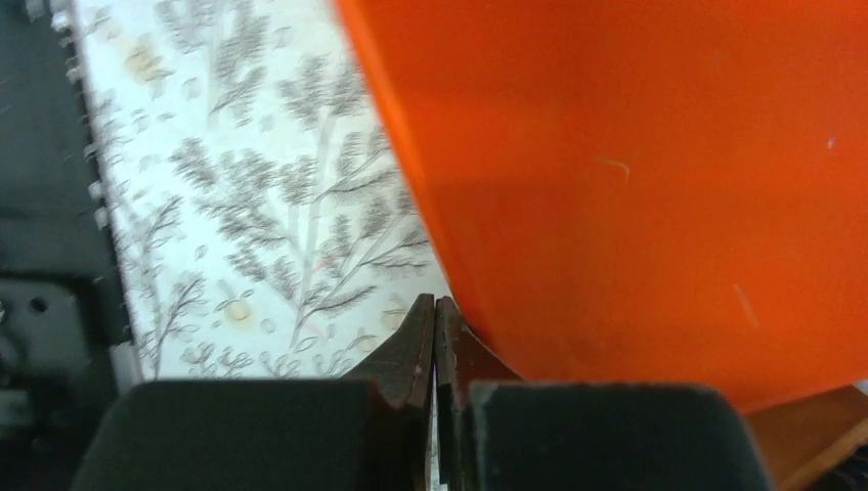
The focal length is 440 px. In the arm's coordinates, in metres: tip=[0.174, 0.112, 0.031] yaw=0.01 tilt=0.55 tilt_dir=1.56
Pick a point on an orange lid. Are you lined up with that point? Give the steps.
Orange lid: pixel (627, 135)
Where the gripper would land: (436, 272)
Offset right in the picture ≈ 0.061 m
Offset up in the picture ≈ 0.054 m
Picture right, in the arm's axes = (cos(yaw), sin(yaw)) = (cos(0.01), sin(0.01)) = (1.000, 0.010)
Picture up, in the arm's axes = (-sin(yaw), cos(yaw)) = (-0.010, 1.000)
Move = offset right × picture right + offset up × picture up = 0.061 × (1.000, 0.010) + 0.054 × (-0.010, 1.000) = (0.060, 0.055) m
Goal = tip + move = (0.174, 0.112) + (0.060, 0.055) = (0.234, 0.167) m
Distance to move = √(0.060² + 0.055²) = 0.081 m
Lined up (within 0.02 m)? 0.081 ≥ 0.02, so no
